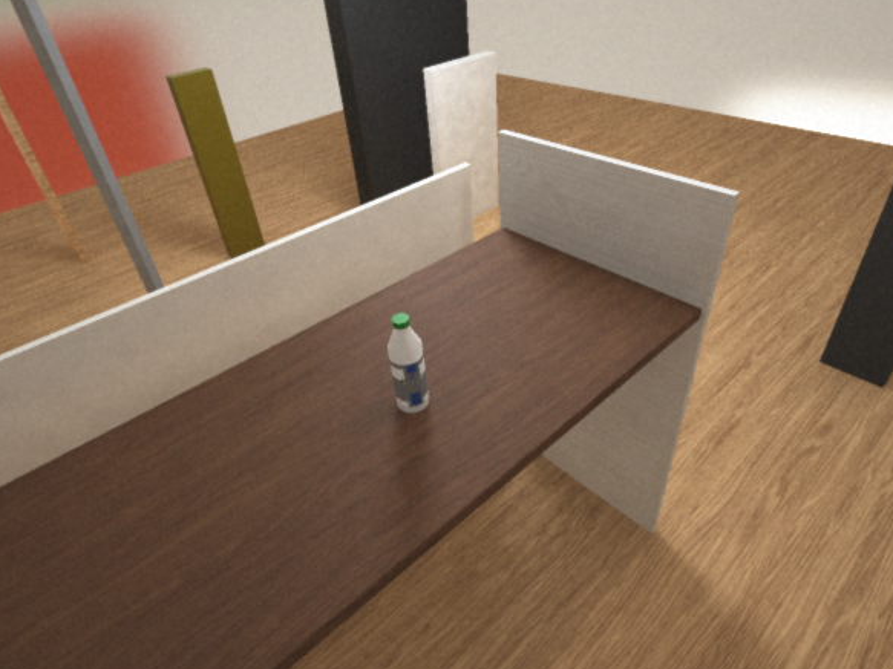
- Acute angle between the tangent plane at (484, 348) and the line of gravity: 90°
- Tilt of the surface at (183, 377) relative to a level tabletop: 90°
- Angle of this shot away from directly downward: 52°
